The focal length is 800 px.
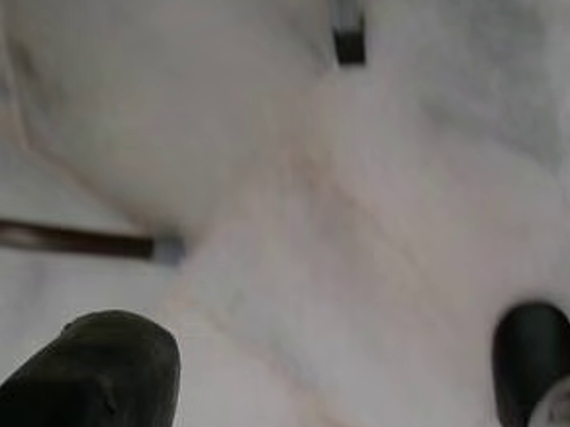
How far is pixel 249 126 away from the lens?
65.6 centimetres

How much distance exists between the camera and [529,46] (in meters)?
0.618

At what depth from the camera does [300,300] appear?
643mm

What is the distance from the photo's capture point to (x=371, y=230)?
0.635 metres

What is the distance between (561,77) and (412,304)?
0.696 feet

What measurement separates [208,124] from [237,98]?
3.1cm

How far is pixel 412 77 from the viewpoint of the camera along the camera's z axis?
634 mm

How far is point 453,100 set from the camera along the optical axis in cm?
62.7

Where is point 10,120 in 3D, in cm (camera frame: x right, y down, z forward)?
(-22.2, -7.4, 69.3)

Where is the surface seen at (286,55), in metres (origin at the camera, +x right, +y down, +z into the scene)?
(0.003, -0.124, 0.652)

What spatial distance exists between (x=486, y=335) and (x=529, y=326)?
3.9 cm

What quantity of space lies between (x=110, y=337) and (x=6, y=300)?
645 millimetres

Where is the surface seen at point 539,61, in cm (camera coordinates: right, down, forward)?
(19.8, -11.8, 61.5)

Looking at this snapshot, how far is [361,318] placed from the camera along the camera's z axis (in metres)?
0.632

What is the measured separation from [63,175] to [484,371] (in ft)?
1.242

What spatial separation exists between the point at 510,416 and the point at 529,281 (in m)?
0.108

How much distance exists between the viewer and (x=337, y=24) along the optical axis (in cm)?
61.5

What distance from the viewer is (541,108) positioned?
2.013ft
